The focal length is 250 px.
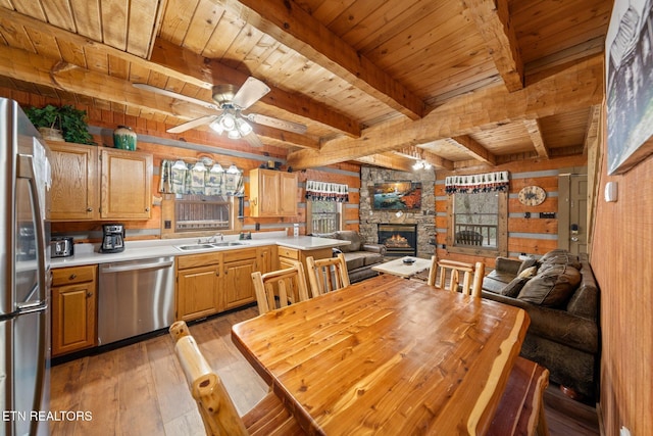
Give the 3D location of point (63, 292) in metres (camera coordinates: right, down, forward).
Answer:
(-2.36, 0.67, 2.22)

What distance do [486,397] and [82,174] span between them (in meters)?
3.62

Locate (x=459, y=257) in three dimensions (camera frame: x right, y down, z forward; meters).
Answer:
(3.08, 0.92, 5.72)

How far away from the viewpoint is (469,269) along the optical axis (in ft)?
6.56

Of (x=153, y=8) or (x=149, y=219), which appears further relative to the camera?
(x=149, y=219)

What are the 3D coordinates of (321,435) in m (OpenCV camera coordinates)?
(-0.01, 0.61, 0.69)

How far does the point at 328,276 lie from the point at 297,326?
0.74m

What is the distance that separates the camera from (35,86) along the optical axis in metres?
2.33

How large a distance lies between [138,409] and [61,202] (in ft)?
6.78

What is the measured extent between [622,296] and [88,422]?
320 centimetres

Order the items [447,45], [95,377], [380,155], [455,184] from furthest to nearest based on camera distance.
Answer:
1. [455,184]
2. [380,155]
3. [95,377]
4. [447,45]

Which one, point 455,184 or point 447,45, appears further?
point 455,184

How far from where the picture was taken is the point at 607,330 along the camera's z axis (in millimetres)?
1491

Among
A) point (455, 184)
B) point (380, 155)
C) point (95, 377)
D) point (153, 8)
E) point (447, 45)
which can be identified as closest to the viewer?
point (153, 8)

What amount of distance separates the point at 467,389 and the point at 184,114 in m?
3.15

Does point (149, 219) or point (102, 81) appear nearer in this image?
point (102, 81)

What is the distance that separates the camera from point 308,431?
739 millimetres

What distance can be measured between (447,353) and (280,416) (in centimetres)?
79

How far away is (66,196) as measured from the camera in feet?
8.00

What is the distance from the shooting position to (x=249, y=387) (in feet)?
6.64

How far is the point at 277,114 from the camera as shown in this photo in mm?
2877

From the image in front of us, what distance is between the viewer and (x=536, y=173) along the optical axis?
15.8 ft

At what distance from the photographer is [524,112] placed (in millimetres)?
1989
